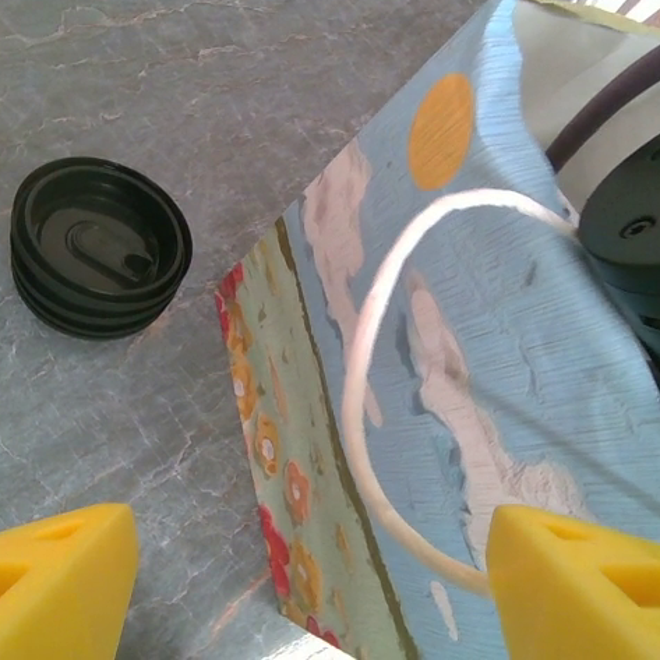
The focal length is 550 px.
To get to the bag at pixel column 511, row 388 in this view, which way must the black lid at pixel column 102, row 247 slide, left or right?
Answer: Right.
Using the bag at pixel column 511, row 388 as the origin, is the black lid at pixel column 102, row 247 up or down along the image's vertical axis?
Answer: Up.
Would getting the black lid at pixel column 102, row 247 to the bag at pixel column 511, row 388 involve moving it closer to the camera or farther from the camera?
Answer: Closer.
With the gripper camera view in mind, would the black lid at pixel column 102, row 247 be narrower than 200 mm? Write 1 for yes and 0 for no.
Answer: 1
